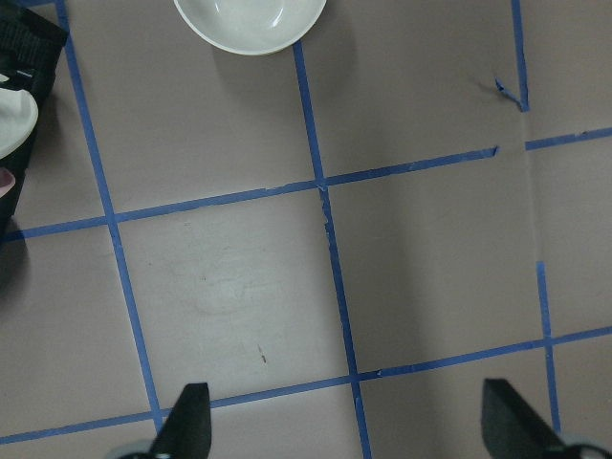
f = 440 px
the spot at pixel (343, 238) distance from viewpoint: 0.509 m
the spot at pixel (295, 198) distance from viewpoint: 0.501 m
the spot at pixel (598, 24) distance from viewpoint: 0.488 m
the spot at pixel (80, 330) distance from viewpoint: 0.511 m
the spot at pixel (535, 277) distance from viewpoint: 0.524 m
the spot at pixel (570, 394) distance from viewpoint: 0.549 m
